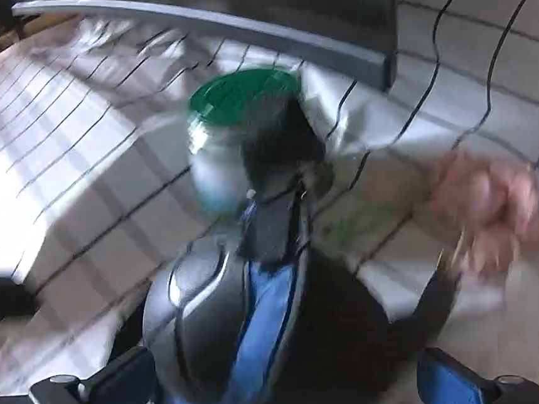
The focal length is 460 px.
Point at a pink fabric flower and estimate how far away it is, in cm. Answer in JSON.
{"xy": [490, 197], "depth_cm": 22.1}
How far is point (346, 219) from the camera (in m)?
0.281
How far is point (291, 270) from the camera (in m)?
0.155
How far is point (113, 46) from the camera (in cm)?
47.0
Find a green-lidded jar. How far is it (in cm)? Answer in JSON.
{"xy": [233, 106], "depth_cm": 23.9}
